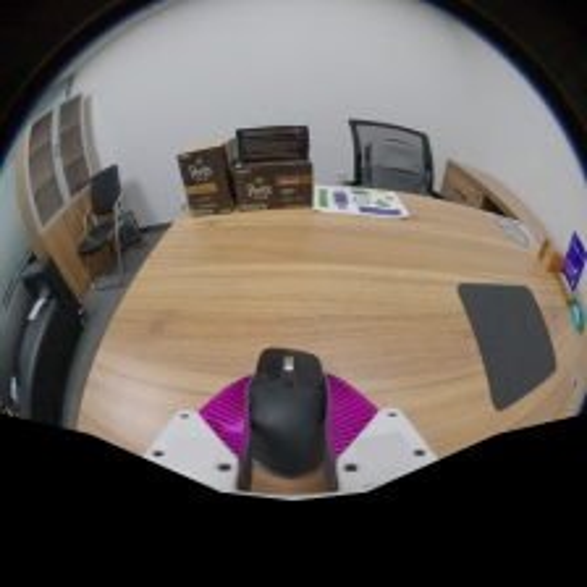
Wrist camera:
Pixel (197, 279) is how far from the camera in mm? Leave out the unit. 312
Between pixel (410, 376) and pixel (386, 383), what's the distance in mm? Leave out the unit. 29
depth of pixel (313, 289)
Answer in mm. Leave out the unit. 292
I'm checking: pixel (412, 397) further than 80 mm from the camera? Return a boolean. true
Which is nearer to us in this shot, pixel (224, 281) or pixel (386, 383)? pixel (386, 383)
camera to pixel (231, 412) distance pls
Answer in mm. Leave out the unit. 102
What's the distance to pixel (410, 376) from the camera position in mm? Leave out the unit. 206
